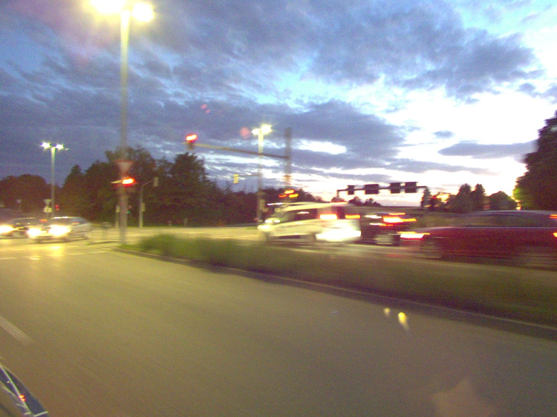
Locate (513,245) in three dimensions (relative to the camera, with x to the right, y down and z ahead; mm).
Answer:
(5935, 919, 8750)

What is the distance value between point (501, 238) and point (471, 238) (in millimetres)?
753

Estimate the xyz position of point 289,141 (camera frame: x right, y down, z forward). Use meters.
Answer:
(0.83, -5.07, 27.50)

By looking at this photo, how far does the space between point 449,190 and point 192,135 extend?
66.2 feet

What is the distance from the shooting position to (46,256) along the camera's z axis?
1374cm

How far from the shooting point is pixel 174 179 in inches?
2407

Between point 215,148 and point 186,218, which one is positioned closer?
point 215,148

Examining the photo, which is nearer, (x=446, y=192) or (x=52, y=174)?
(x=446, y=192)

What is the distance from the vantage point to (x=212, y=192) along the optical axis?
66616 millimetres

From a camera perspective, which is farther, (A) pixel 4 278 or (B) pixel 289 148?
(B) pixel 289 148

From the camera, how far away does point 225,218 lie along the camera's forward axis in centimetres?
6741

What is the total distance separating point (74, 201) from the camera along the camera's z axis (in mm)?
64422

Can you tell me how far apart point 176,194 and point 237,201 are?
11.9 meters

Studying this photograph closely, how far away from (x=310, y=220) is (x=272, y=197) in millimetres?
63367

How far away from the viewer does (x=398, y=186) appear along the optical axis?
2823 inches

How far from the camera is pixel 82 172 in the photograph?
66961 millimetres

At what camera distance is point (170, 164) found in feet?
206

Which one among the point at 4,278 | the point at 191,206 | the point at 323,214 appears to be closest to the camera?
the point at 4,278

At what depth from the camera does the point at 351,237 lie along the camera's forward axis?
14169 millimetres

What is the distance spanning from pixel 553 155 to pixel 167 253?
33.1m

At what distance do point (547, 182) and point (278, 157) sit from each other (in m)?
23.5

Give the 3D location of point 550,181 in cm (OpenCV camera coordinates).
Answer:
(2349, -223, 2967)

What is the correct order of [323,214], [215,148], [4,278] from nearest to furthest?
[4,278] < [323,214] < [215,148]
